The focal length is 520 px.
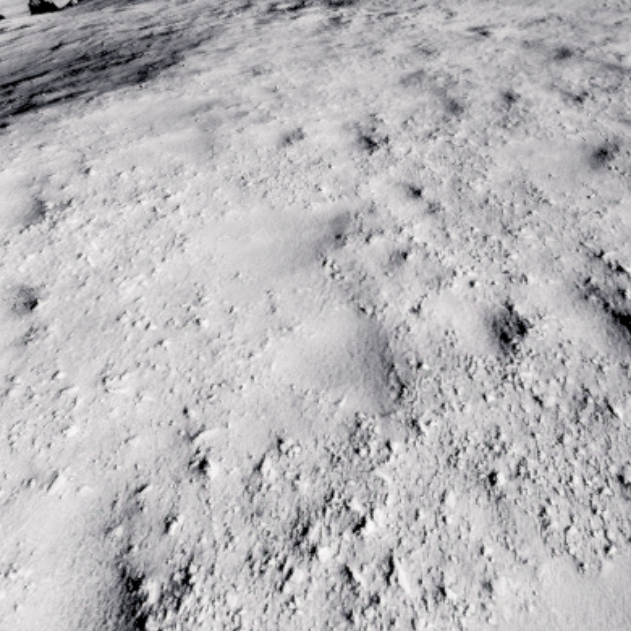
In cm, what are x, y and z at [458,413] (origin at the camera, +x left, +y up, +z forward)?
(-103, -67, 372)

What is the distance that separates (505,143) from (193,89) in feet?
17.7

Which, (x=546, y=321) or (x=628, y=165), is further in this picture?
(x=628, y=165)

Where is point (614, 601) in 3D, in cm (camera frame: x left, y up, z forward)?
(-161, -151, 287)

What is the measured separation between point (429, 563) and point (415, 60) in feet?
33.6

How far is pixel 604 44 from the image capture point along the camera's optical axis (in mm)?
11134

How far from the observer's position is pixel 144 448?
3668 millimetres

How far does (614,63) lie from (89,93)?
10.2 m

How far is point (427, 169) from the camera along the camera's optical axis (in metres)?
6.42

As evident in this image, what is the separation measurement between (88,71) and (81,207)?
7.57 metres

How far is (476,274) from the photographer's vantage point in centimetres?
487

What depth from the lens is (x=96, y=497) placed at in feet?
11.3

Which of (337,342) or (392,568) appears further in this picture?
(337,342)

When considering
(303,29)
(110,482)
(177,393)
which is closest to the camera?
(110,482)

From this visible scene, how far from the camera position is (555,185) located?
19.7 ft

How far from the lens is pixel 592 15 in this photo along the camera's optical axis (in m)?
14.1

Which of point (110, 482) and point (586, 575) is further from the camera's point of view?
point (110, 482)

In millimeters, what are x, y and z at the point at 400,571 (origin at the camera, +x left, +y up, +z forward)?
(-486, -1405, 3040)

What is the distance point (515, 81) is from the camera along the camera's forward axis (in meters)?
8.99

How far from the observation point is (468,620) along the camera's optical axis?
2858 mm

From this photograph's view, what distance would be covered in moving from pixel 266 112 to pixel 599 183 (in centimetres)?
486

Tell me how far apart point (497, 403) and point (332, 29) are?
13.7 m

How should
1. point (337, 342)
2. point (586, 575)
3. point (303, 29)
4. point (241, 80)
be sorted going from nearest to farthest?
point (586, 575), point (337, 342), point (241, 80), point (303, 29)
